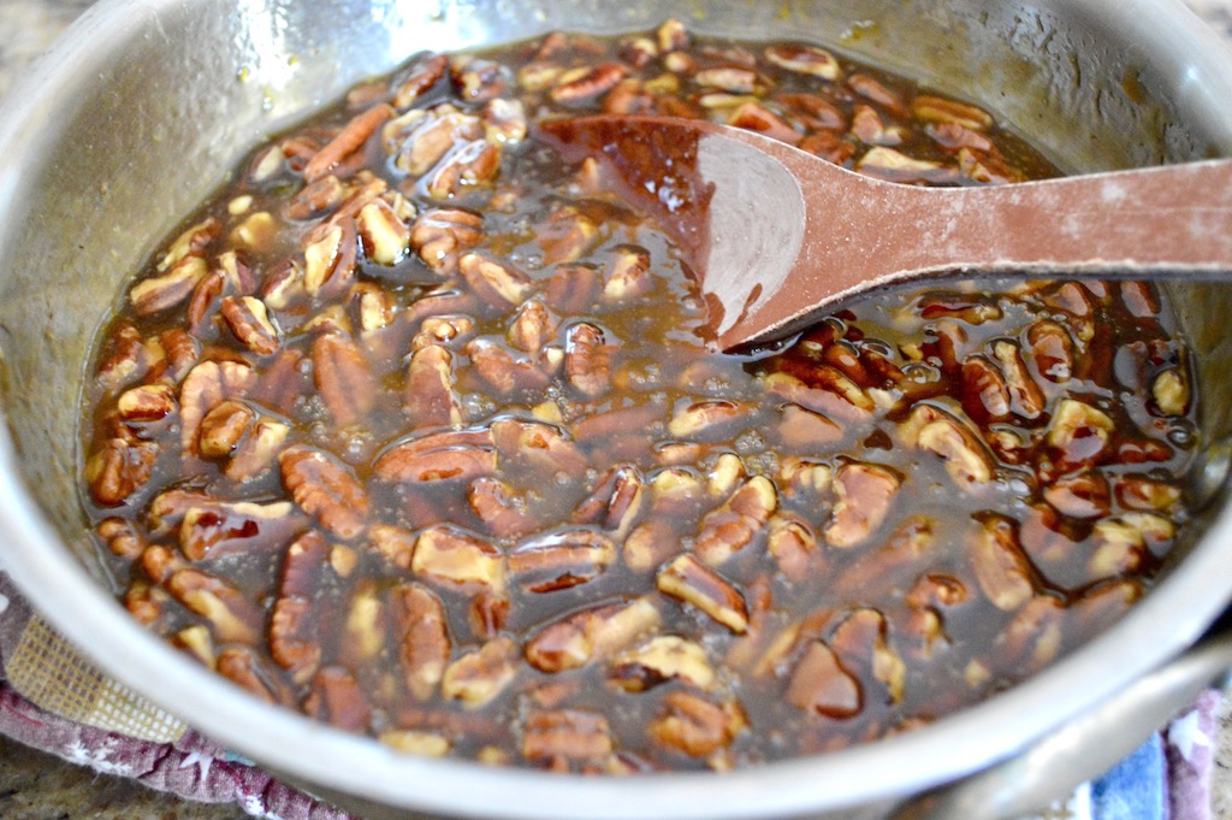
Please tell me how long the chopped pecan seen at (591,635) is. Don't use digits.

twenty-seven millimetres

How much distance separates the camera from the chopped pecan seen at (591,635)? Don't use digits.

three hundred twenty-four millimetres

